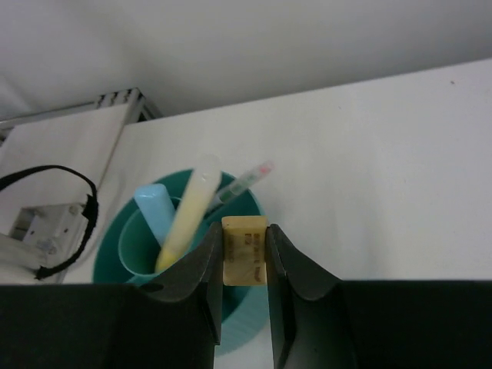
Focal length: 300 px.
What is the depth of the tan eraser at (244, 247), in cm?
13.9
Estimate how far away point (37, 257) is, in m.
0.364
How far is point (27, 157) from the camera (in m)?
0.530
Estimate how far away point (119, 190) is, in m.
0.426
